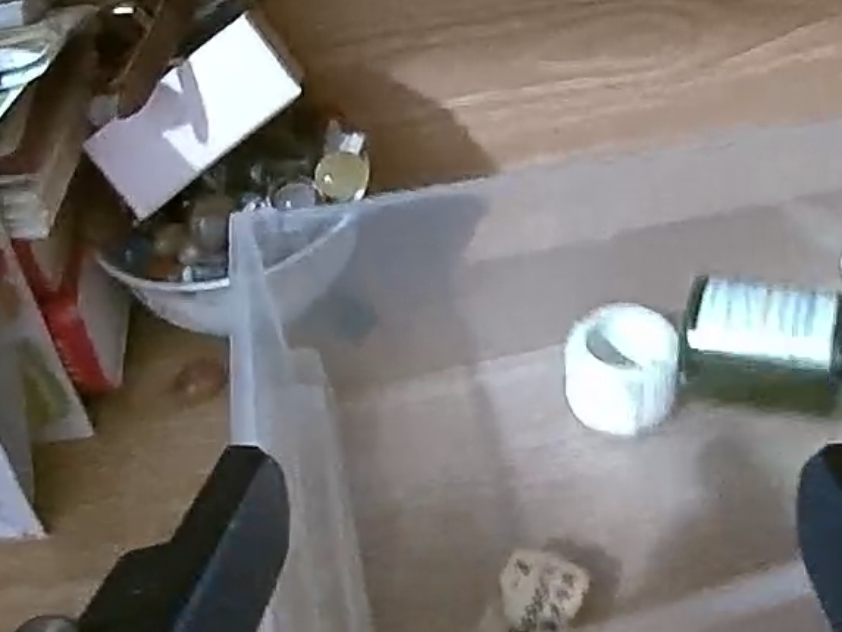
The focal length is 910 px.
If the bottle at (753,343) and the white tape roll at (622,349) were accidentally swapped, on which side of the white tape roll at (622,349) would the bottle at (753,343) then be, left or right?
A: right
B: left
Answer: B
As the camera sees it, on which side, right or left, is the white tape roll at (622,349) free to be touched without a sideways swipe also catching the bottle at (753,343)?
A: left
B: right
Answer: A
